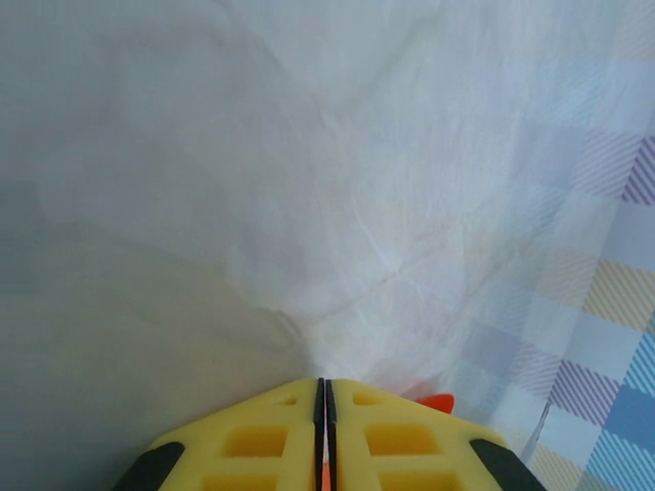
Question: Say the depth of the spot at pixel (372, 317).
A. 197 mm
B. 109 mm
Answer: B.

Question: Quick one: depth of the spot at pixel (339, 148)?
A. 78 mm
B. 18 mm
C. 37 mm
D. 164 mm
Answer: A.

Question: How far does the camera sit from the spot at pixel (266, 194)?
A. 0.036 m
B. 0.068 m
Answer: B.

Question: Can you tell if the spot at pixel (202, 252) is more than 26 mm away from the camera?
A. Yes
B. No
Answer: A.

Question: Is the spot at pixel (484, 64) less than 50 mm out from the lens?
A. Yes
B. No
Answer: B.

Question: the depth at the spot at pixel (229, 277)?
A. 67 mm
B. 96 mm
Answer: A.

